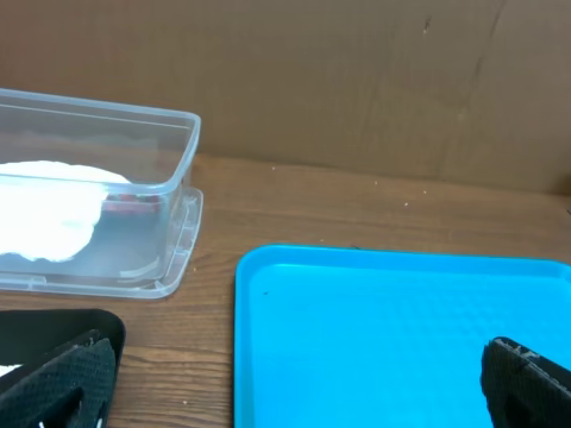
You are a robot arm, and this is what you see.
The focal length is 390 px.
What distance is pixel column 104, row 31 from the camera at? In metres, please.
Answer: 0.513
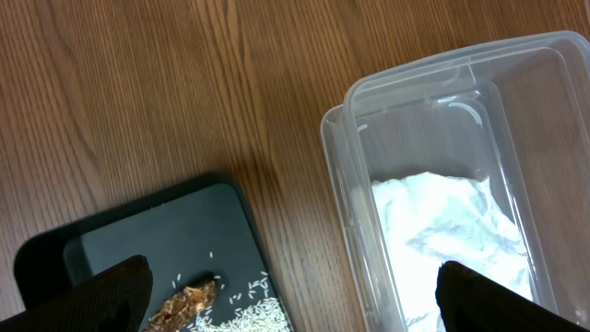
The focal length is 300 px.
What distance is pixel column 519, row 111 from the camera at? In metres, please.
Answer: 0.283
